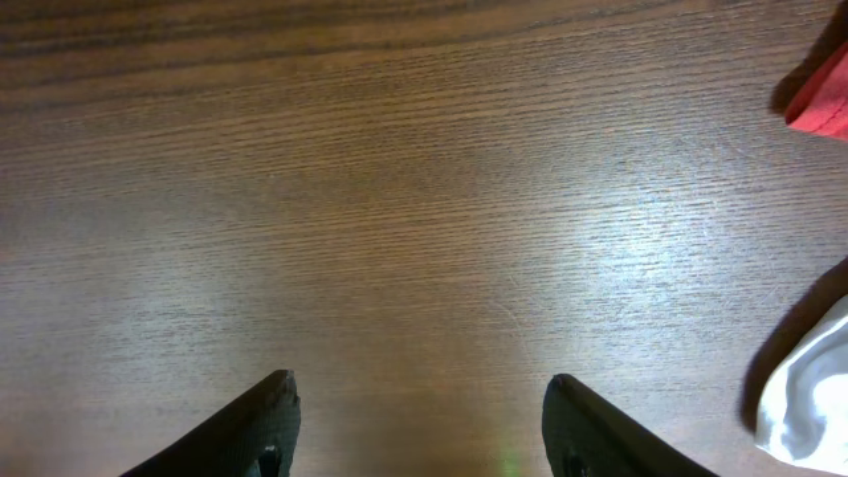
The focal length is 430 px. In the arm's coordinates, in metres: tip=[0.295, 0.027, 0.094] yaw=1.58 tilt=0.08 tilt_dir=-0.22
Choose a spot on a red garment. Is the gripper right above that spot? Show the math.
Red garment: pixel (816, 113)
Spot straight below the gripper: (425, 201)
Gap right in the picture ≈ 0.139 m
Gap up in the picture ≈ 0.043 m
Picture right, in the arm's axes = (cos(yaw), sin(yaw)) = (cos(1.58), sin(1.58)) = (-0.009, 1.000)
Picture up, in the arm's axes = (-sin(yaw), cos(yaw)) = (-1.000, -0.009)
Move = gap right · picture right + gap up · picture up = 0.139 · (-0.009, 1.000) + 0.043 · (-1.000, -0.009) = (-0.044, 0.139) m
New position = tip + move = (0.295, 0.027) + (-0.044, 0.139) = (0.251, 0.166) m
Length of the move = √((-0.044)² + 0.139²) = 0.146 m
Lined up (within 0.02 m)? 0.146 ≥ 0.02, so no
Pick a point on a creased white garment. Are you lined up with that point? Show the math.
Creased white garment: pixel (802, 412)
Spot straight below the gripper: (425, 201)
Gap right in the picture ≈ 0.198 m
Gap up in the picture ≈ -0.111 m
Picture right, in the arm's axes = (cos(yaw), sin(yaw)) = (cos(1.58), sin(1.58)) = (-0.009, 1.000)
Picture up, in the arm's axes = (-sin(yaw), cos(yaw)) = (-1.000, -0.009)
Move = gap right · picture right + gap up · picture up = 0.198 · (-0.009, 1.000) + (-0.111) · (-1.000, -0.009) = (0.109, 0.199) m
New position = tip + move = (0.295, 0.027) + (0.109, 0.199) = (0.404, 0.226) m
Length of the move = √(0.109² + 0.199²) = 0.227 m
Lined up (within 0.02 m)? 0.227 ≥ 0.02, so no
